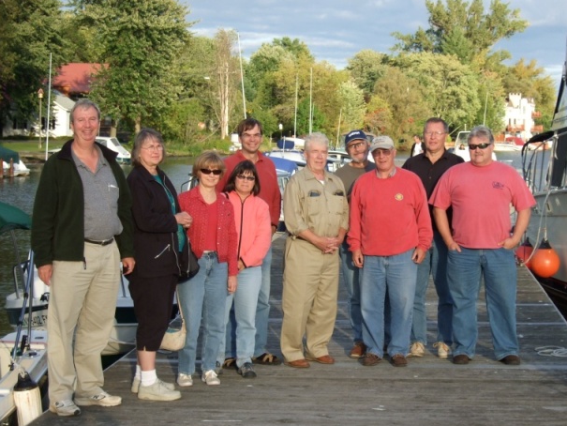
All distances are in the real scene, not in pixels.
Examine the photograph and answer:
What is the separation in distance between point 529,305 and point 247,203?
16.3ft

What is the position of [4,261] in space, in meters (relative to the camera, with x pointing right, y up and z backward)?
(-6.76, -1.17, -19.54)

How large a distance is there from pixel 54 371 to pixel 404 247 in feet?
9.78

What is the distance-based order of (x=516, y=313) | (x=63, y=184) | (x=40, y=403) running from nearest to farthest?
1. (x=63, y=184)
2. (x=40, y=403)
3. (x=516, y=313)

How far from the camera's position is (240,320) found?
6.66 m

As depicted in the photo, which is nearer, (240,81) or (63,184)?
(63,184)

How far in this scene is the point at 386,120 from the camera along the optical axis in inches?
3114

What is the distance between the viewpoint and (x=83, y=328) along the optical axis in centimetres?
582

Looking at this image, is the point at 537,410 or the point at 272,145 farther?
the point at 272,145

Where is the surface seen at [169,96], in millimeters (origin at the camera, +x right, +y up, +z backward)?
(-8520, 8695, -60100)

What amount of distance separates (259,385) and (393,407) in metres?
1.14

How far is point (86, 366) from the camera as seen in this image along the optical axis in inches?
230

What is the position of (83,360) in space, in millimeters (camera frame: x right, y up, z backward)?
(-1442, -1066, -5833)

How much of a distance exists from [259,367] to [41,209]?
2506 millimetres

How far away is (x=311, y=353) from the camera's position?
7.18 metres

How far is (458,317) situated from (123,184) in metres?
3.21

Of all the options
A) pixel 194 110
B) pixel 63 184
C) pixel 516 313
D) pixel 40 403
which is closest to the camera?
pixel 63 184

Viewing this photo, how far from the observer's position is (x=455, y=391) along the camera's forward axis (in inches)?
249

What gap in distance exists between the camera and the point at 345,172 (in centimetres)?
747

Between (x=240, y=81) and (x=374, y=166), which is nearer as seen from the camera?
(x=374, y=166)

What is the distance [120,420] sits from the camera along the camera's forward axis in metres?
5.59

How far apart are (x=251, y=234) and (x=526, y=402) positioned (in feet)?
8.15

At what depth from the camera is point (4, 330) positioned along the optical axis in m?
13.7
